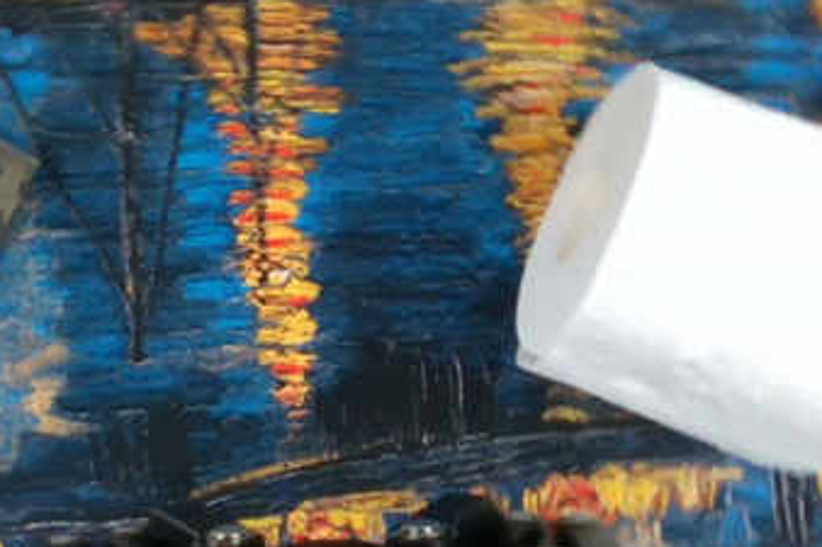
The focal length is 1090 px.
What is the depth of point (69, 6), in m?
0.45
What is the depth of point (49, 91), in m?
0.45
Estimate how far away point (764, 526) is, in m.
0.45
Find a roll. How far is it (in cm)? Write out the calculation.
Location: (742, 271)
Endpoints: (678, 428), (804, 123)
Apparent size = sqrt((804 - 678)**2 + (428 - 123)**2) = 330 px
True size ~ 11.2 cm
Distance = focal length * true size / apparent size = 1090 * 11.2 / 330 = 37.0 cm
